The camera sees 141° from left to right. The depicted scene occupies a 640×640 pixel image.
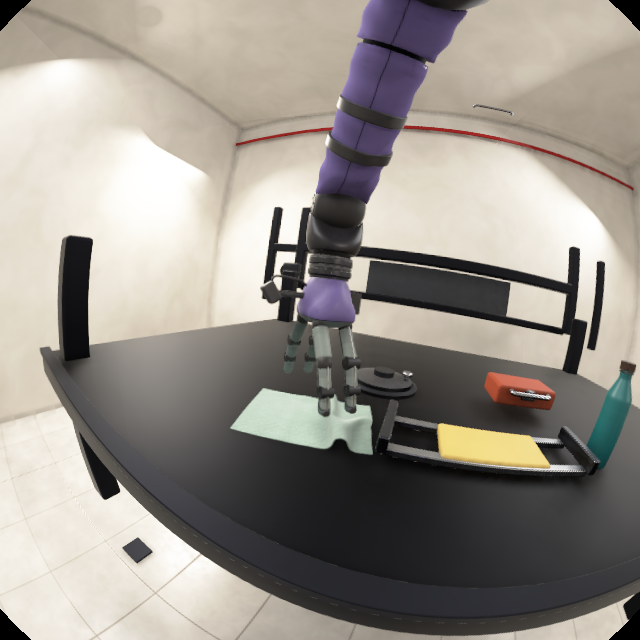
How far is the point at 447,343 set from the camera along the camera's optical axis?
1783 millimetres

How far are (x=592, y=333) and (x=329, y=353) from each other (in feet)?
5.727

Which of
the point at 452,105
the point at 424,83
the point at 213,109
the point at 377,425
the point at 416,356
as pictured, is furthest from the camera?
the point at 213,109

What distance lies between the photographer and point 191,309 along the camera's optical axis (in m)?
2.320

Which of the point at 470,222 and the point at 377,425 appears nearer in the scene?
the point at 377,425

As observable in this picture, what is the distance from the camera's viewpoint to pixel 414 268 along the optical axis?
4.490 ft

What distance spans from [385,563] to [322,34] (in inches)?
87.23

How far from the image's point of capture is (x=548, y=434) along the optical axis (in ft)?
1.102

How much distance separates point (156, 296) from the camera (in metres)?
1.903

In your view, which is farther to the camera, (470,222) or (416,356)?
(470,222)

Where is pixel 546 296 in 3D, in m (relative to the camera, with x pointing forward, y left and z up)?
(1.453, -1.736, 0.180)

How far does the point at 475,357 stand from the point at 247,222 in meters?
2.225

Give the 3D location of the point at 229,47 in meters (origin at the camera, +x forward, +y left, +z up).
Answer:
(1.039, 0.652, 1.963)

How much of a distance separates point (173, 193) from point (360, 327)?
196.7cm

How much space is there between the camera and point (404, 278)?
1.394 m

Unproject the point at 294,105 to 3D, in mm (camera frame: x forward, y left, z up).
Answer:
(1849, 239, 2013)

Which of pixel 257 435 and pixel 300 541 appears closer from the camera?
pixel 300 541

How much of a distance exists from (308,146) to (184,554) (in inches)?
114.66

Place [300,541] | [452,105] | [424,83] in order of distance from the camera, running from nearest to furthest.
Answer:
[300,541]
[424,83]
[452,105]

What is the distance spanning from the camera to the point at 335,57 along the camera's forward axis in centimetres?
117.7

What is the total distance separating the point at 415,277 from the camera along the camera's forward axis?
1371 mm

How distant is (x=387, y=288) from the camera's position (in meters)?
1.433

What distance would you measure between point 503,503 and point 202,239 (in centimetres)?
267.9
